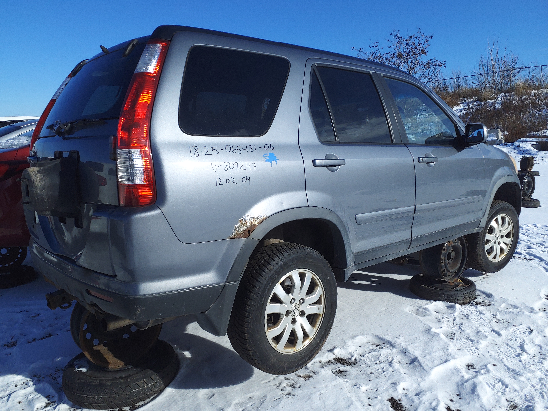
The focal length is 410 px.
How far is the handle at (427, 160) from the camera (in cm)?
286.4
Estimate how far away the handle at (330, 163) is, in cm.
219.6
